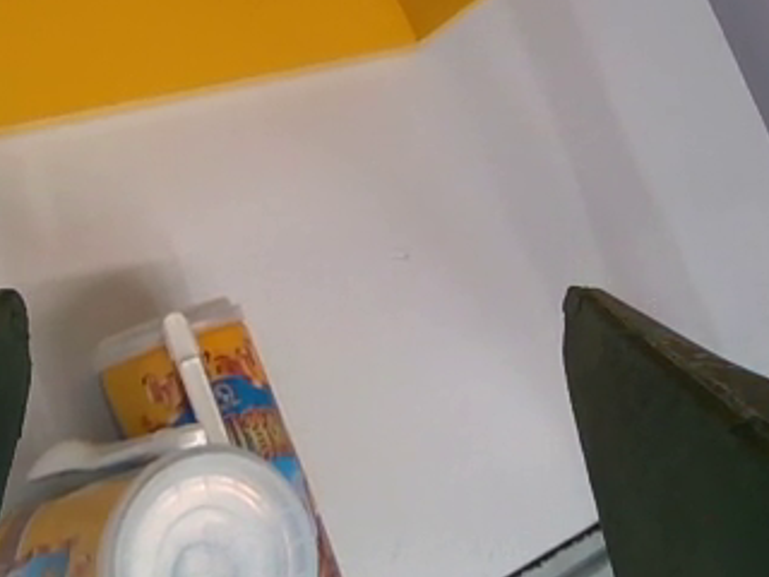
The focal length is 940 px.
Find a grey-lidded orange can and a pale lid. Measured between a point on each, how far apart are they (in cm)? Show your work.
Grey-lidded orange can: pixel (138, 371), depth ≈ 36.4 cm
Pale lid: pixel (207, 558), depth ≈ 26.0 cm
Difference in the image plane ≈ 5.0 cm
Depth difference = 36.4 - 26.0 = 10.4 cm
Distance = √(difference in the image plane² + depth difference²) = √(5.0² + 10.4²) = 11.5 cm
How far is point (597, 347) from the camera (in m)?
0.13
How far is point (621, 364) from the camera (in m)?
0.12
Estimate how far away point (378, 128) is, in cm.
55.1
